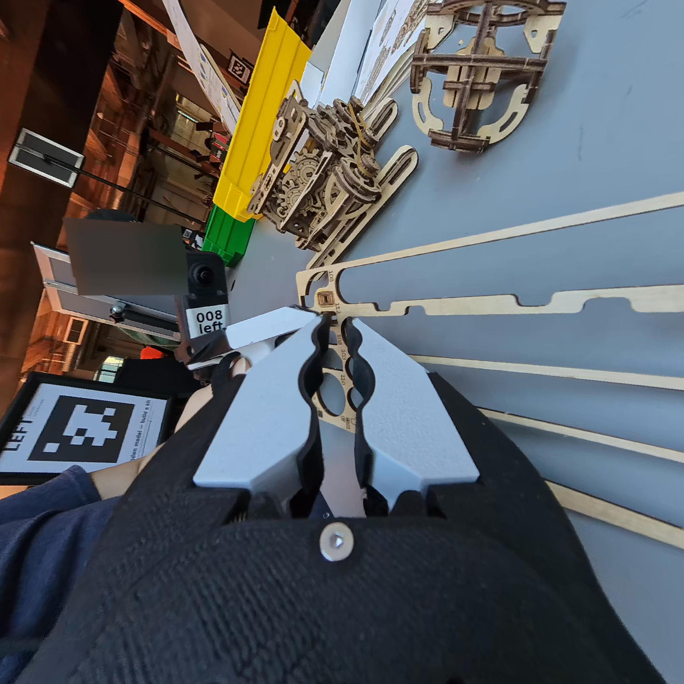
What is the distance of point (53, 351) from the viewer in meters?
4.908

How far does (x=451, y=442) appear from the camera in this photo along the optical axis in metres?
0.072

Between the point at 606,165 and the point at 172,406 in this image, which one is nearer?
the point at 606,165

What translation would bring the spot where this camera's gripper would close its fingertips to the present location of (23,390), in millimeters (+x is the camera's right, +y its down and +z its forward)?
(-713, 121, 491)

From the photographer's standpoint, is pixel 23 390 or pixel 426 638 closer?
pixel 426 638

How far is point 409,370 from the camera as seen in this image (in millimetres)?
96

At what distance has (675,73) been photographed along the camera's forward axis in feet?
0.295

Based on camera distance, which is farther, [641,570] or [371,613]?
[641,570]

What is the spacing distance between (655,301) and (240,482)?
0.109 m

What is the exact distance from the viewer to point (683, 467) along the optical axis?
6.9 cm

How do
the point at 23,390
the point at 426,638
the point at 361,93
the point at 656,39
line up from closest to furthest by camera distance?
the point at 426,638, the point at 656,39, the point at 361,93, the point at 23,390

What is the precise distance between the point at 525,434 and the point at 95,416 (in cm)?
90.1

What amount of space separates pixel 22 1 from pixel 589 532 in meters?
6.172

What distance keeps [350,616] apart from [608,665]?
0.035m

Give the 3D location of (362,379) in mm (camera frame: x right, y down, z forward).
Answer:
(7, 14, 104)

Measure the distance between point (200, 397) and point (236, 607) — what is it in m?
0.209

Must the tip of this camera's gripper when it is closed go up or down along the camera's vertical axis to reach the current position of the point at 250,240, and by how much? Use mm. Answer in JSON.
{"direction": "up", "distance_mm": 265}

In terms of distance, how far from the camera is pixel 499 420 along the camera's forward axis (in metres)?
0.107

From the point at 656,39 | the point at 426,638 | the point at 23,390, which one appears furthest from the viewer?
the point at 23,390

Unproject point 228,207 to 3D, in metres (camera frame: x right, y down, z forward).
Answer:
(-0.264, -0.311, 0.665)

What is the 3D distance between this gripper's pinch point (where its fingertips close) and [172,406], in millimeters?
837

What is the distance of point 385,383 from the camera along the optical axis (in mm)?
91

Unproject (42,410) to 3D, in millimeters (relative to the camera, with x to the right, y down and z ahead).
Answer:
(-672, 153, 644)

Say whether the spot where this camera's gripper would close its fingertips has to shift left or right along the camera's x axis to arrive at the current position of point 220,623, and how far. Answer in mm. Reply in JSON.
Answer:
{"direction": "left", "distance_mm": 16}

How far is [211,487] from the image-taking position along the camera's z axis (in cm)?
6.3

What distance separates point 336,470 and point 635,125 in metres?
0.204

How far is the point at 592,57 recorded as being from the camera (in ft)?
0.370
